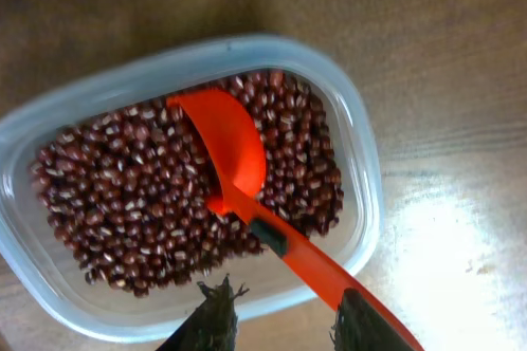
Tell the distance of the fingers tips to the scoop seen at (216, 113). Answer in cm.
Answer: 8.8 centimeters
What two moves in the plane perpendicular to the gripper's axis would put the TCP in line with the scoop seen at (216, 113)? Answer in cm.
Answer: left by 3.2 centimeters and up by 3.5 centimeters
